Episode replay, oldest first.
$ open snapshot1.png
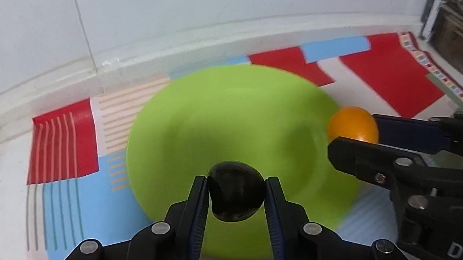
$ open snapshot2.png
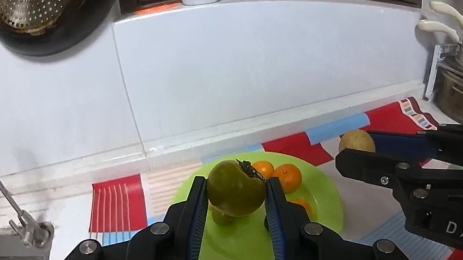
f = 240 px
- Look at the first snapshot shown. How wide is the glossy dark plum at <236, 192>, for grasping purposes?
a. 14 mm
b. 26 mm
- b
